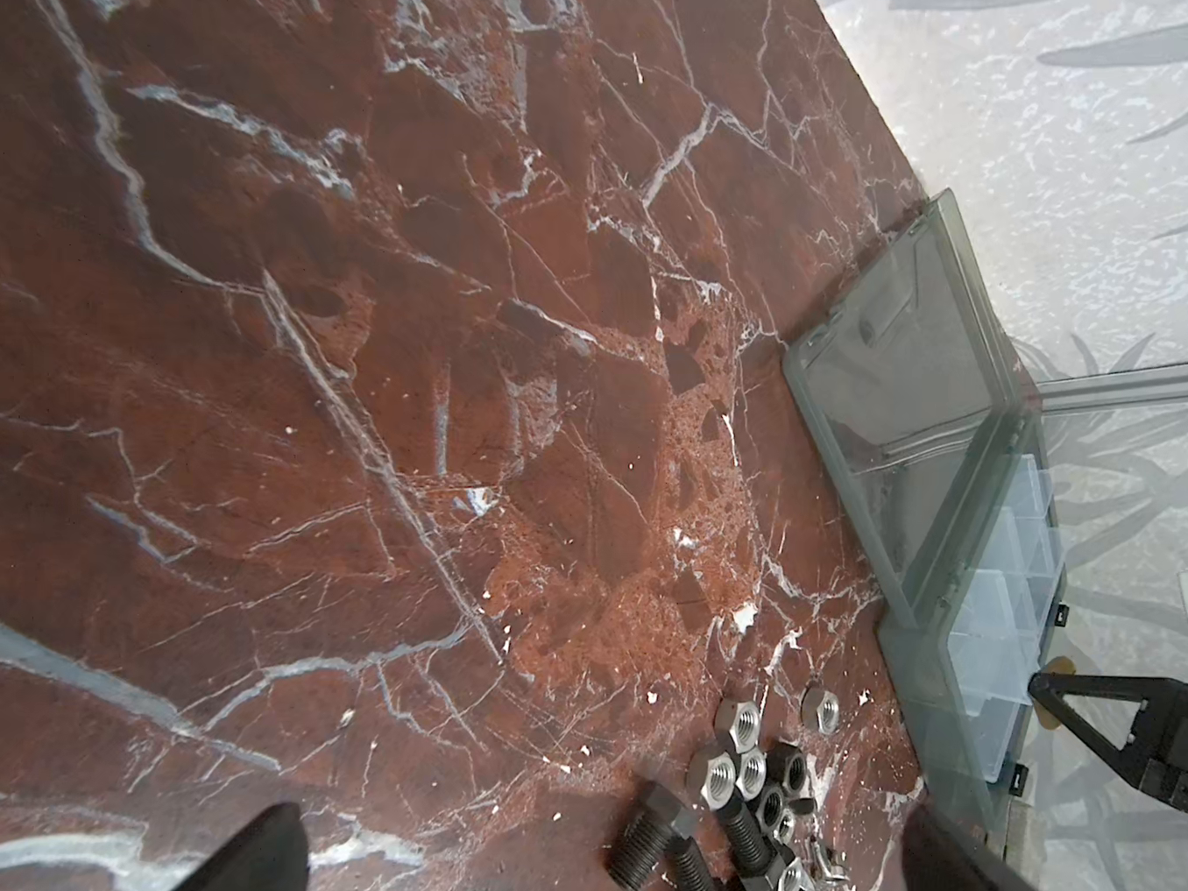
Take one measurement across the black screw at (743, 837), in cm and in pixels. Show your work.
Physical size ≈ 4.2 cm
Edges: (726, 803), (761, 873)
Size in pixels = √((761 − 726)² + (873 − 803)²) = 78 px
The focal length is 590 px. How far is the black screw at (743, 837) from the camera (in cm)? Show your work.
Distance = focal length × physical size / size in pixels = 590 × 4.2 / 78 = 31.8 cm
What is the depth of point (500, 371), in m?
0.23
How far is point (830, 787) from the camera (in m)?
0.40
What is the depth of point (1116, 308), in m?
0.65
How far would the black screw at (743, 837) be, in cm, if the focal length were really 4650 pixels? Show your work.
Distance = focal length × physical size / size in pixels = 4650 × 4.2 / 78 = 250.4 cm
